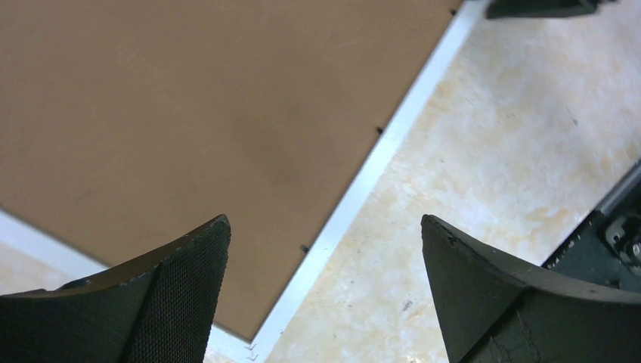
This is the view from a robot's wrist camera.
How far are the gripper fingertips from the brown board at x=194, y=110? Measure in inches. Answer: 6.8 in.
